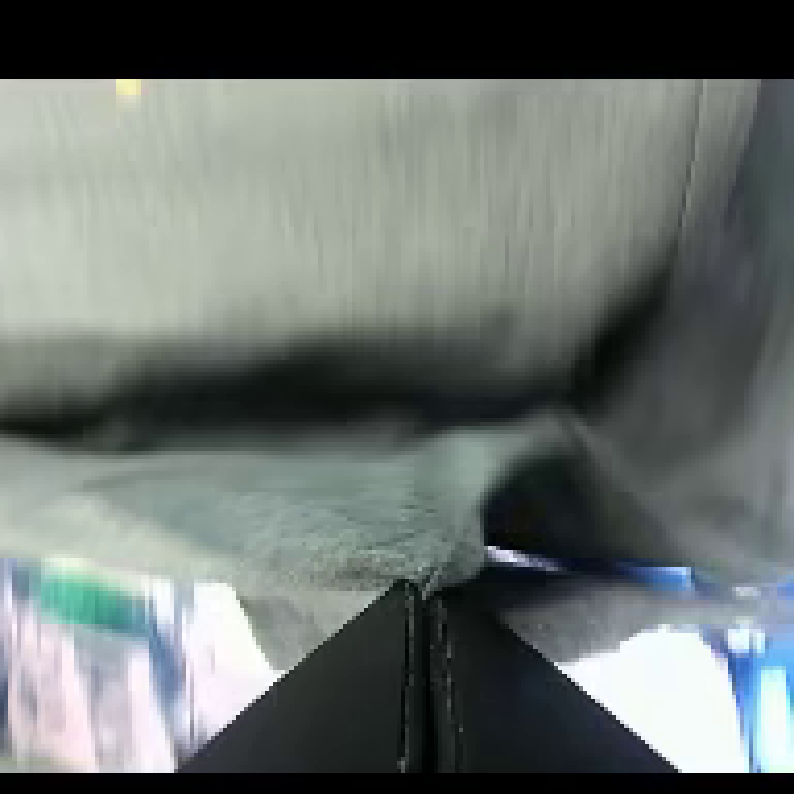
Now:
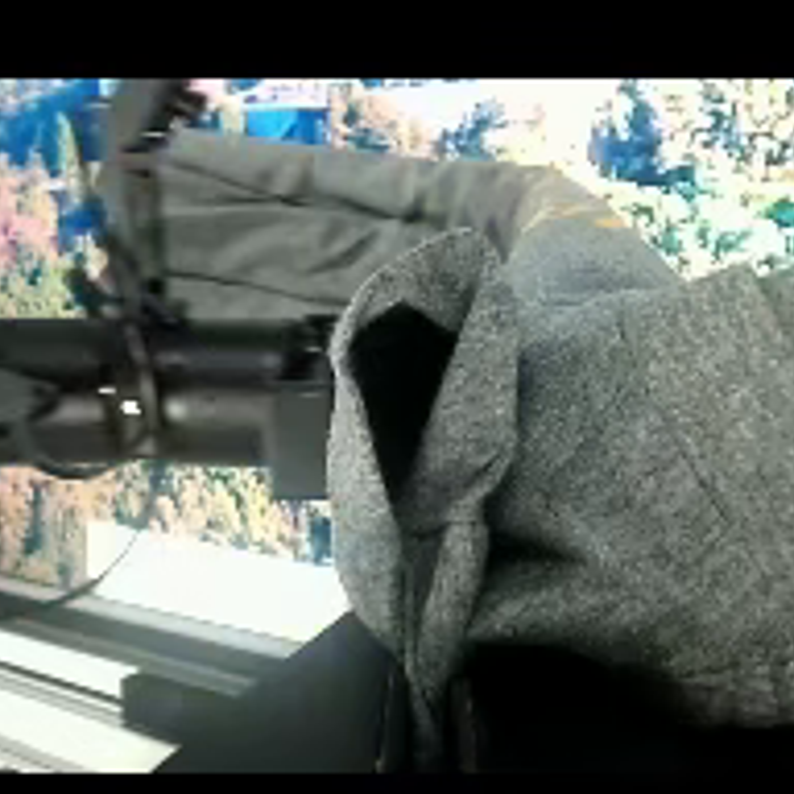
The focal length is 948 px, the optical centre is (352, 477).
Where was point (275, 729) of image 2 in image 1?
on the gripper
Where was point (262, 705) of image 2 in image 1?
on the gripper
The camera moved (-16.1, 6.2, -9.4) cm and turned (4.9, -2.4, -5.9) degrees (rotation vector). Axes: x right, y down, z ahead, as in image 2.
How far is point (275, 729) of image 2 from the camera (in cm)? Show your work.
Same point in image 1: it moves with the camera, so can't triangulate
Depth by eye ~ 11.2 cm
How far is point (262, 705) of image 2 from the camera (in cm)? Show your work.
Same point in image 1: it moves with the camera, so can't triangulate
Depth by eye ~ 11.9 cm
